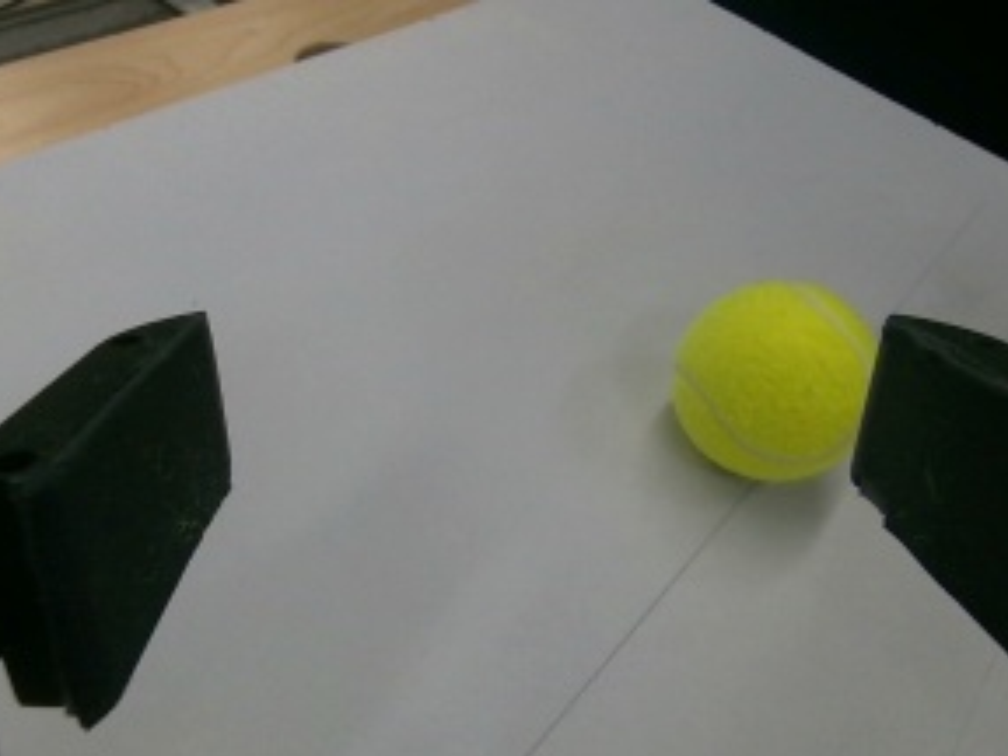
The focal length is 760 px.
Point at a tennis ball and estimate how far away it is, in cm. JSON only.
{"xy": [775, 362], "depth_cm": 22.7}
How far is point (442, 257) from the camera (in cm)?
31.4
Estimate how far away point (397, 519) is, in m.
0.237
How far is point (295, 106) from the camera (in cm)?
36.4
